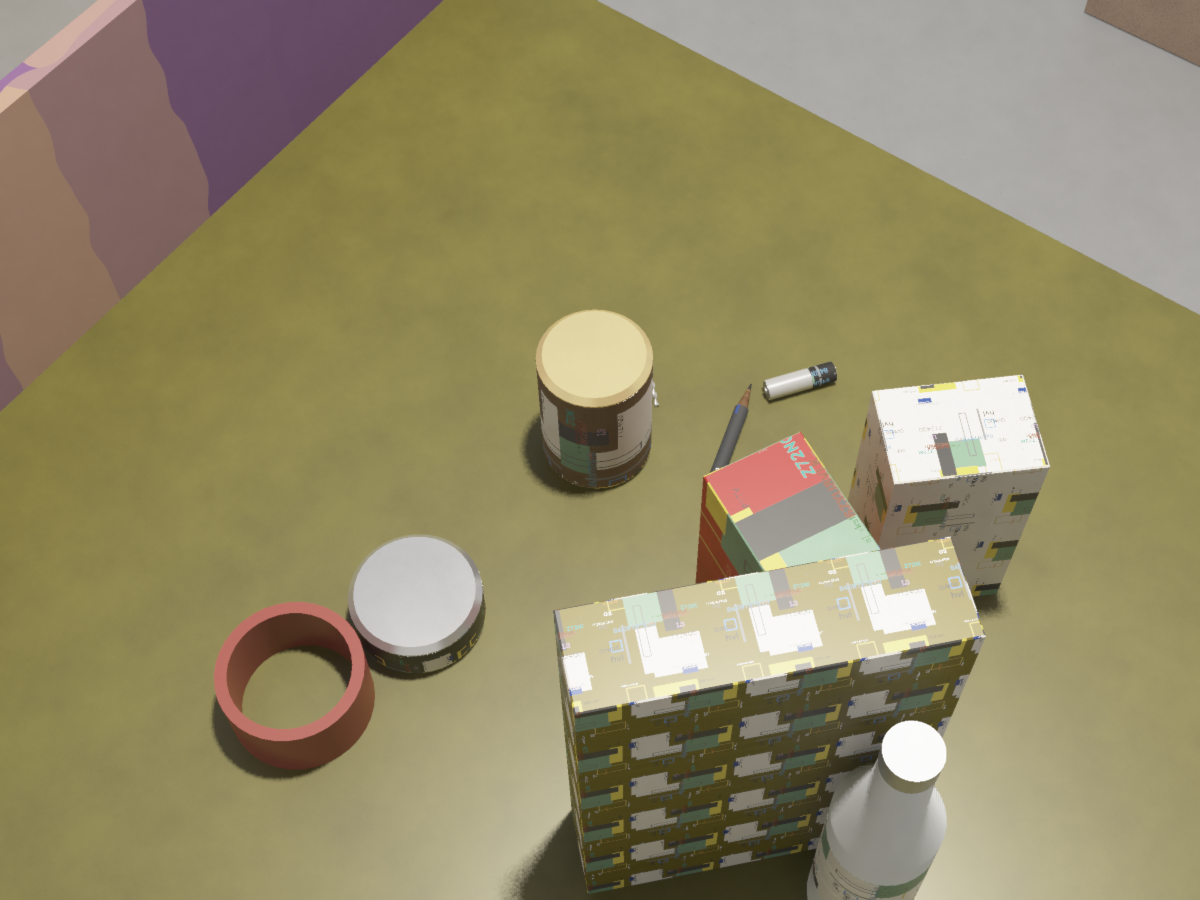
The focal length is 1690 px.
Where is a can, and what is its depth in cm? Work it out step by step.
Pixel: (595, 397)
Edges: (539, 399), (651, 399)
Size in pixels = 651 - 539 = 112 px
True size ≈ 7.1 cm
Depth = focal length × true size / size in pixels = 1690 × 7.1 / 112 = 107.1 cm
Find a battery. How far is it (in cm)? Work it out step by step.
Pixel: (799, 380)
Edges: (764, 390), (835, 370)
Size in pixels = √((835 - 764)² + (390 - 370)²) = 74 px
True size ≈ 5.1 cm
Depth = focal length × true size / size in pixels = 1690 × 5.1 / 74 = 116.5 cm
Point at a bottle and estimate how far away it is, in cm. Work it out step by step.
Pixel: (883, 822)
Edges: (831, 800), (944, 835)
Size in pixels = √((944 - 831)² + (835 - 800)²) = 118 px
True size ≈ 5.9 cm
Depth = focal length × true size / size in pixels = 1690 × 5.9 / 118 = 84.5 cm
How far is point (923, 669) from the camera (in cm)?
79.2
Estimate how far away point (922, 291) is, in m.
1.22
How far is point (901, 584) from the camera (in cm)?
78.6
